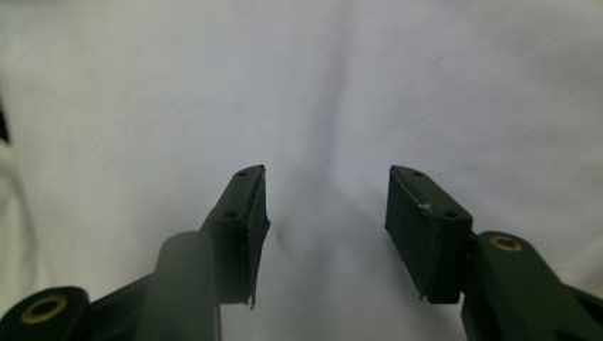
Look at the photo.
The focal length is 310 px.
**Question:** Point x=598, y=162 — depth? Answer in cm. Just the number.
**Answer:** 12.4

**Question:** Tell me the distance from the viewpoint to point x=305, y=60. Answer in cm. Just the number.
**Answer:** 16.7

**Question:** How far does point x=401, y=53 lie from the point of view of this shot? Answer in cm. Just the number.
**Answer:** 15.3

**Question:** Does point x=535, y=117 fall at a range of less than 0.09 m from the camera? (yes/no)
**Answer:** No

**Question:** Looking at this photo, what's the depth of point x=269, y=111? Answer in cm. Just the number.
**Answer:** 16.6

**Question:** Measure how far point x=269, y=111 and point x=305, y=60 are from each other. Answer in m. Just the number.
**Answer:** 0.034

